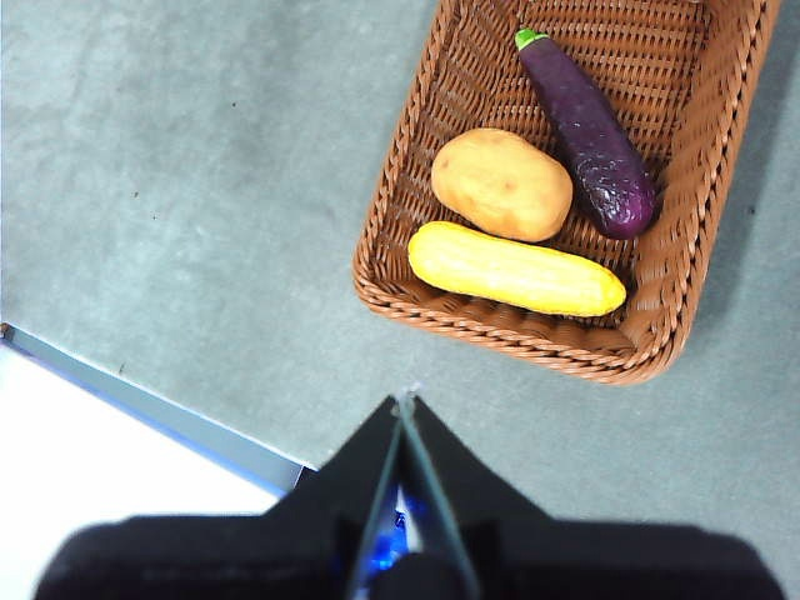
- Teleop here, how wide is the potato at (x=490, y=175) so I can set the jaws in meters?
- approx. 0.054 m
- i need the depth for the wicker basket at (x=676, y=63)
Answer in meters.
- approx. 0.365 m
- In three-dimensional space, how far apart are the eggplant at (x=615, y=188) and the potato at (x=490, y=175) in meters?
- approx. 0.070 m
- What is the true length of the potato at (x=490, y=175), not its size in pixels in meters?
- approx. 0.085 m
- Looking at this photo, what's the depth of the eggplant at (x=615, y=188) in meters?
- approx. 0.318 m
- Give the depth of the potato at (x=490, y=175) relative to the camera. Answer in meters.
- approx. 0.322 m
